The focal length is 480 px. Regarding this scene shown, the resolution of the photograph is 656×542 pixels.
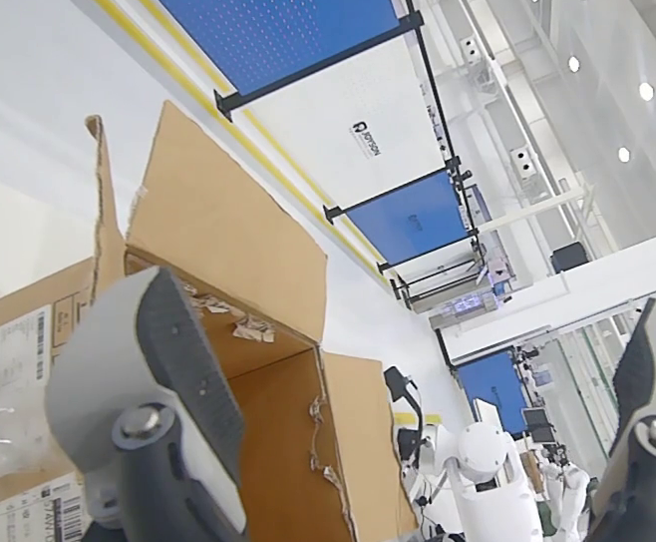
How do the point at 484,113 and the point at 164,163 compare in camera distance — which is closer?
the point at 164,163

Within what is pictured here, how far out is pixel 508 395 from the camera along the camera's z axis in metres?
5.698

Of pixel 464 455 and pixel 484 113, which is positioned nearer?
pixel 464 455

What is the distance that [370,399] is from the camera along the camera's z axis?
628 millimetres

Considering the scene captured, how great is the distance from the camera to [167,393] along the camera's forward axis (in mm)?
91

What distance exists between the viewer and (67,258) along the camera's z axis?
509 mm

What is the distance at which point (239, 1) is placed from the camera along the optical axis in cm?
220.9

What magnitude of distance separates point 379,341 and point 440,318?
2210 mm

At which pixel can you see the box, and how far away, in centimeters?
[234, 254], 44.6 centimeters

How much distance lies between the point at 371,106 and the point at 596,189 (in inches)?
201.15

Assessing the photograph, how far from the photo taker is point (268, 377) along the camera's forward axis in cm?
59.2

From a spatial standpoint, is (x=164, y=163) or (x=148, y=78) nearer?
(x=164, y=163)

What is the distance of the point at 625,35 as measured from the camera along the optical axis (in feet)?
18.529

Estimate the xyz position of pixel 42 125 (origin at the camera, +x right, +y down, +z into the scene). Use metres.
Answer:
(-0.806, -0.413, 1.483)

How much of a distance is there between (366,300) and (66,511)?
3989mm

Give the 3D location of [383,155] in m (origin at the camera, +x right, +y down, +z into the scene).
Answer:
(0.391, -0.810, 3.330)

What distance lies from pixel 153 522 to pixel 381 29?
2.655 m

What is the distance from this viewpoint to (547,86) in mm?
7110
